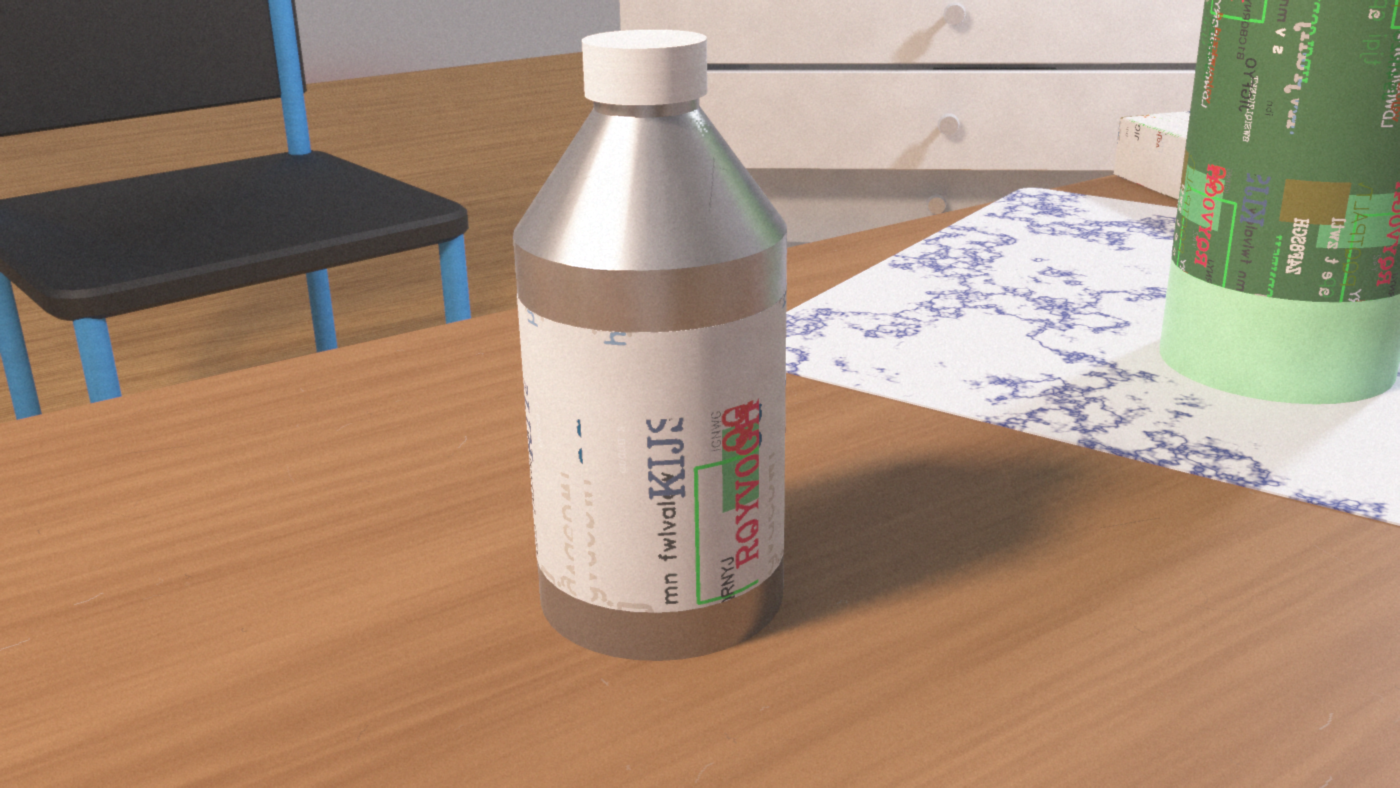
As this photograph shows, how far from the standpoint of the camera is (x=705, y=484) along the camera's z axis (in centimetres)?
32.9

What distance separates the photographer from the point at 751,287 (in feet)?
1.040

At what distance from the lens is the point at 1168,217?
720 millimetres

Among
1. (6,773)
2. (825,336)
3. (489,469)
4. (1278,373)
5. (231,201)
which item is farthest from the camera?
(231,201)

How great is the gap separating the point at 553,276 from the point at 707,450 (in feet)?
0.187

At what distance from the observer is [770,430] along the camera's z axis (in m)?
0.339

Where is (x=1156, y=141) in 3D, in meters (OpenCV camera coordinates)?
(0.264, -0.146, 0.762)

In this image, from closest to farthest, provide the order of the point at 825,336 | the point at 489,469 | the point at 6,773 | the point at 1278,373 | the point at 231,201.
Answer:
the point at 6,773 < the point at 489,469 < the point at 1278,373 < the point at 825,336 < the point at 231,201

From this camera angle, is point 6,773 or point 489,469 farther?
point 489,469

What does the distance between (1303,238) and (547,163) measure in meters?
3.233

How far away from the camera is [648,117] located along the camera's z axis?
312mm

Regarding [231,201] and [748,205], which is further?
[231,201]

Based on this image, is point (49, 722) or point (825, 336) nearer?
point (49, 722)

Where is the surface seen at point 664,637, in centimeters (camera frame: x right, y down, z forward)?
(-0.9, 6.4, 34.4)

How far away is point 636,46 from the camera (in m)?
0.306

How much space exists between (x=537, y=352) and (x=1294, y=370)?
30.3 centimetres

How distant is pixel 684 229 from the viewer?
1.009 ft

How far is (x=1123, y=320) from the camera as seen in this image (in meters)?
0.574

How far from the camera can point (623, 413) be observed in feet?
1.047

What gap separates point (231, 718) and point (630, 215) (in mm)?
159

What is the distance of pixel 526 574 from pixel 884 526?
0.366ft

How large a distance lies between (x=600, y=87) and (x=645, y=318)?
5.6cm

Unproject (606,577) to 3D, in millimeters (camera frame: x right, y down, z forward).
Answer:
(-24, 47, 339)
